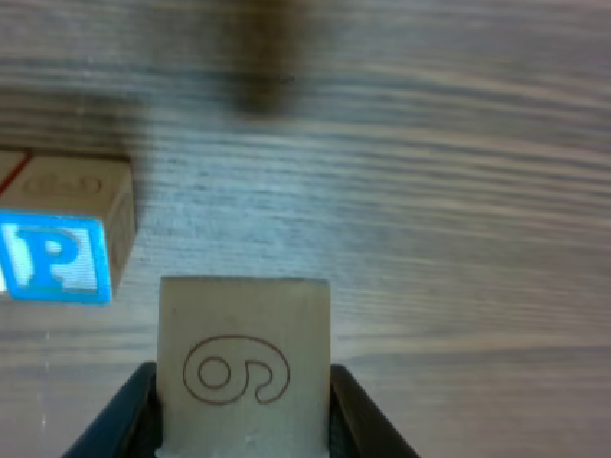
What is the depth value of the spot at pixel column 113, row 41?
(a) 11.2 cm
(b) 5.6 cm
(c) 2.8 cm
a
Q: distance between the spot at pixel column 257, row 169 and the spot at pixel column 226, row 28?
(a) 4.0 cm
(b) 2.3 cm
a
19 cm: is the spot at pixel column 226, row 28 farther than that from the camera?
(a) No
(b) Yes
a
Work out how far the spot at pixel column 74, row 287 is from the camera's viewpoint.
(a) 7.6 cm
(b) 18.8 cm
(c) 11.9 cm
c
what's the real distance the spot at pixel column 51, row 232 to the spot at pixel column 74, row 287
1.8 cm
